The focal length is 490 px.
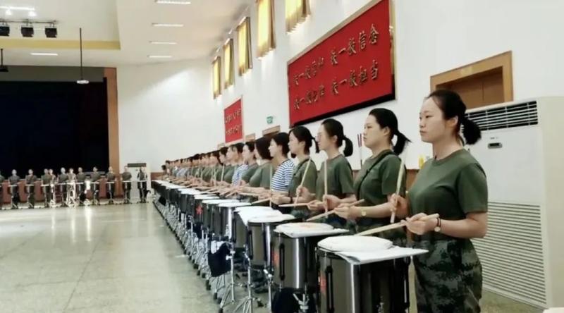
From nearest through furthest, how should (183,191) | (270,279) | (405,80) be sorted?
(270,279) < (405,80) < (183,191)

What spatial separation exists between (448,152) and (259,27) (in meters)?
7.86

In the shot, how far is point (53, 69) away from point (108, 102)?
2.59m

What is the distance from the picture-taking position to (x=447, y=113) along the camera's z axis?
71.4 inches

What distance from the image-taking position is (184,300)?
157 inches

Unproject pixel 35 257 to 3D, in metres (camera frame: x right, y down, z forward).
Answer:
(-3.15, 1.29, 6.20)

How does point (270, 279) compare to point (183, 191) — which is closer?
point (270, 279)

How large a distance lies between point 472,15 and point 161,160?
1392 cm

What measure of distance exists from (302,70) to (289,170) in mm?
3630

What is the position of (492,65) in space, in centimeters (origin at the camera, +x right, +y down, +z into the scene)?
(155, -67, 356)

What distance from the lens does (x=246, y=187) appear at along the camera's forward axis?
465cm

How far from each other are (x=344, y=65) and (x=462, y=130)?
413cm

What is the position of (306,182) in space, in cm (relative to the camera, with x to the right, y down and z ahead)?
(17, 18, 338)

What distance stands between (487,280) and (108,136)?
52.4ft

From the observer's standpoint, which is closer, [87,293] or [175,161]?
[87,293]

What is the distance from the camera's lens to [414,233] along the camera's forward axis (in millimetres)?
1814

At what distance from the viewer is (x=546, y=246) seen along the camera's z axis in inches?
112

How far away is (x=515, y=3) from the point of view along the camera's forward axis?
3.34 m

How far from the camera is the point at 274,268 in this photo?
2621mm

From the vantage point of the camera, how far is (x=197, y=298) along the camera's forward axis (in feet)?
13.3

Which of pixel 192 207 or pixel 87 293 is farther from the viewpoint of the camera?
pixel 192 207

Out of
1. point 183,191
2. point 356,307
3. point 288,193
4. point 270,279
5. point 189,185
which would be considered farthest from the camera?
point 189,185

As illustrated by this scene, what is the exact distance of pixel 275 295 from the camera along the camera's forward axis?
2873mm
